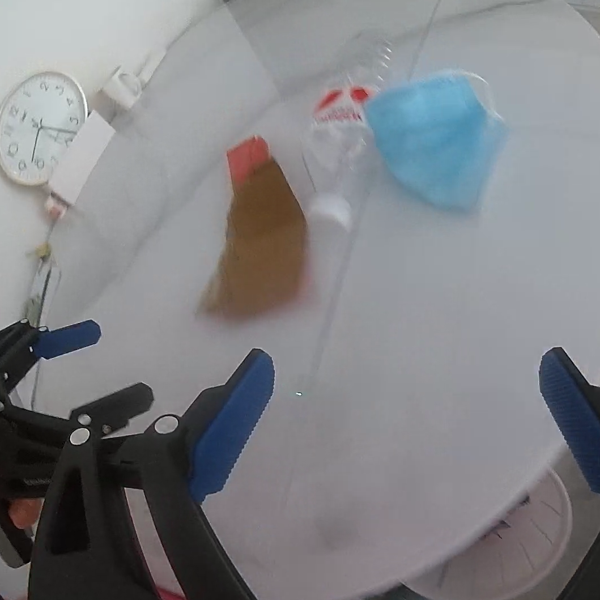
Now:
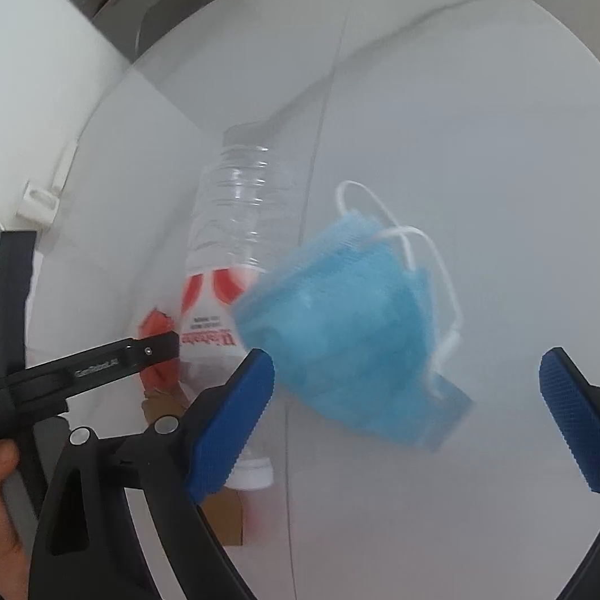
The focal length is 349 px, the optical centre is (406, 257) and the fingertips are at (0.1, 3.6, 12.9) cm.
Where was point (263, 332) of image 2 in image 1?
[385, 112]
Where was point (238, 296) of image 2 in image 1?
[366, 98]
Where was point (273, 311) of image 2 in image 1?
[395, 101]
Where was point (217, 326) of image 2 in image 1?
[350, 111]
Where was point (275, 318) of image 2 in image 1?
[395, 104]
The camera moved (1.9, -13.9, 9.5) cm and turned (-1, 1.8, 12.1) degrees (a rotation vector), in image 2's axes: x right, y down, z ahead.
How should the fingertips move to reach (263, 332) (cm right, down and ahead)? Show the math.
In image 1: (385, 112)
Lens distortion: too large to triangulate
Estimated depth ≈ 14.0 cm
Right of the camera ≈ -6.3 cm
Down from the camera ≈ 3.3 cm
From the fingertips = (right, down, depth) - fingertips = (-6.3, 3.3, 14.0) - (0.1, 3.6, 12.9) = (-6.4, -0.3, 1.1) cm
Between the fingers? no
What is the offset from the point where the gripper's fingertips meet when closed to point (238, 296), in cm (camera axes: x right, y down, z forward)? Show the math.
In image 1: (366, 98)
Lens distortion: too large to triangulate
Estimated depth ≈ 15.7 cm
Right of the camera ≈ -8.3 cm
Down from the camera ≈ 1.9 cm
From the fingertips = (right, down, depth) - fingertips = (-8.3, 1.9, 15.7) - (0.1, 3.6, 12.9) = (-8.4, -1.7, 2.8) cm
Between the fingers? no
